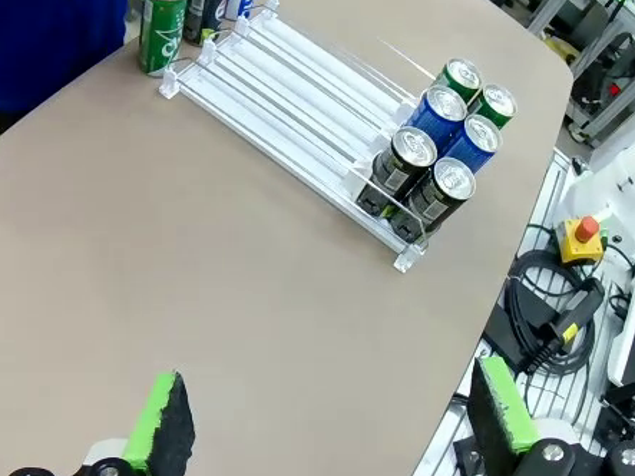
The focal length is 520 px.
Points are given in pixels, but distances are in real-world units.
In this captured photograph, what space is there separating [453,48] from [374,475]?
70.9 centimetres

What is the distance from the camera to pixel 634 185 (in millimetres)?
842

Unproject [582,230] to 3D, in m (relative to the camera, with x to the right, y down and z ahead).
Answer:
(0.475, -0.013, 0.849)

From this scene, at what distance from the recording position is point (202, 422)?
46.6 centimetres

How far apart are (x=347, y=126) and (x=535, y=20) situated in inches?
66.01

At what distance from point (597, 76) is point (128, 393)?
8.821 feet

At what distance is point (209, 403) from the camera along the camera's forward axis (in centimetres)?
47.7

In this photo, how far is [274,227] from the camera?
1.910ft

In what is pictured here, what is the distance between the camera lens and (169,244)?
53.3cm

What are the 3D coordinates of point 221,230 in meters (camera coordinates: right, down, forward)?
(-0.104, -0.009, 0.559)

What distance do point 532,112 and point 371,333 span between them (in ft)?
1.794

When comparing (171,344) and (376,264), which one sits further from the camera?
(376,264)

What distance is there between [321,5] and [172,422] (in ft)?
2.611

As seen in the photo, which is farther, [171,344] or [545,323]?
[545,323]

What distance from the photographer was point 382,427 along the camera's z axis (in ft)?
1.716

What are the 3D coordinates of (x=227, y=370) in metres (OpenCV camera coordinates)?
(-0.088, 0.131, 0.497)

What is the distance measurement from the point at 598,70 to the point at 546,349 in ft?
7.193

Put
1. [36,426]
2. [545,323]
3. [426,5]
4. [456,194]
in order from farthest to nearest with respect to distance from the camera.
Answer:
[426,5] > [545,323] > [456,194] > [36,426]

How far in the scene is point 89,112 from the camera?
1.855 feet

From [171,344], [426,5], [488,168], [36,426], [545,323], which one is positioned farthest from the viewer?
[426,5]

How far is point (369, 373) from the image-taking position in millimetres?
545

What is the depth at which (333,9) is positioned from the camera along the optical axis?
79.8 centimetres
